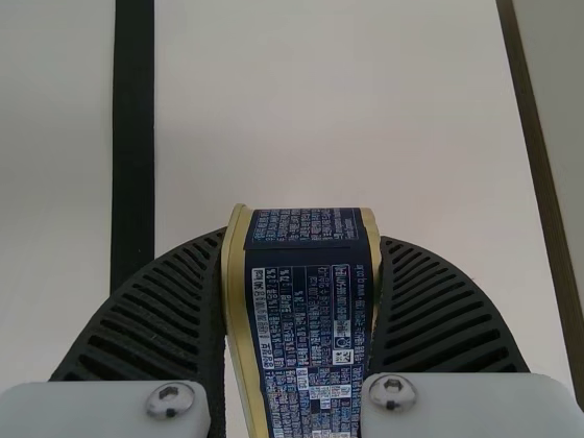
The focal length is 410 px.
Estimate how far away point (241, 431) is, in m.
0.236
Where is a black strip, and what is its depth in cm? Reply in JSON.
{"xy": [132, 190], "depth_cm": 24.9}
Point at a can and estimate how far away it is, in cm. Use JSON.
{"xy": [299, 266], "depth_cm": 11.1}
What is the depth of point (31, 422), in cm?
5.7
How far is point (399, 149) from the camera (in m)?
0.307
